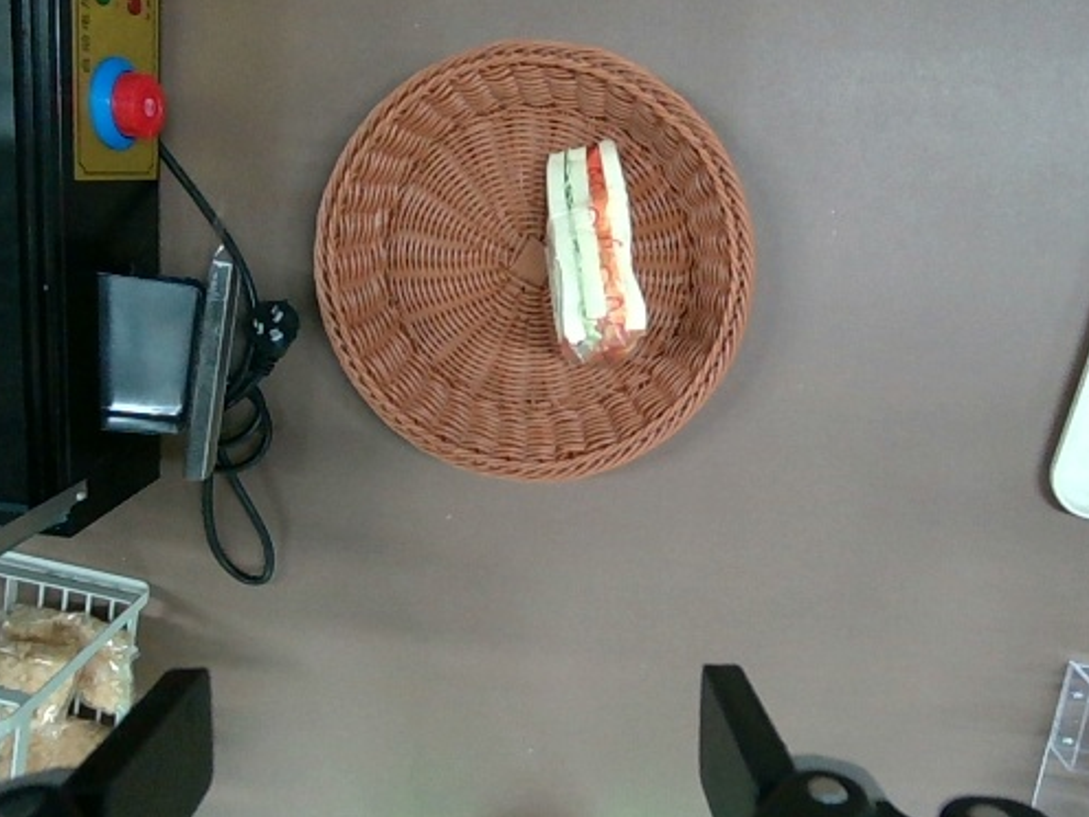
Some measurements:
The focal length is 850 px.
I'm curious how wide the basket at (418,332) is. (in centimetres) 29.5cm
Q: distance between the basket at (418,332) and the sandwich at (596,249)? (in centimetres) 16.8cm
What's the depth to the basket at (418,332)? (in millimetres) 620mm
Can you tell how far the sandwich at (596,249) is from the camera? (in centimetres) 52.3cm
